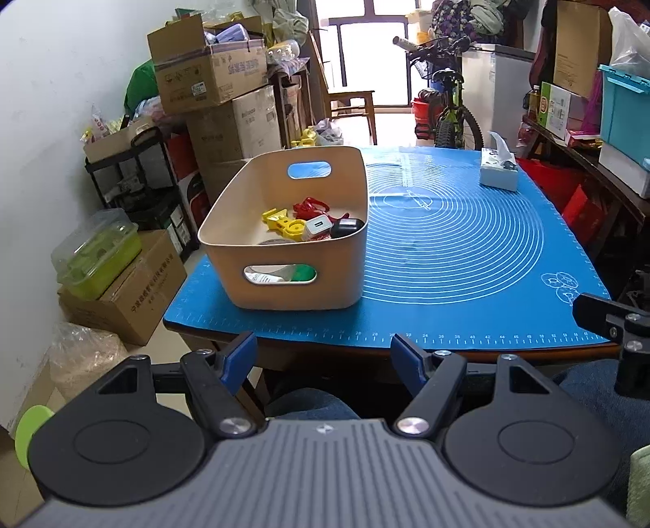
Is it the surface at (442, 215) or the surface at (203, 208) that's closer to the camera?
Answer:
surface at (442, 215)
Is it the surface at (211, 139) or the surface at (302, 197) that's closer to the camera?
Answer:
surface at (302, 197)
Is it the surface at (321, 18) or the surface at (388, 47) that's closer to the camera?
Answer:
surface at (321, 18)
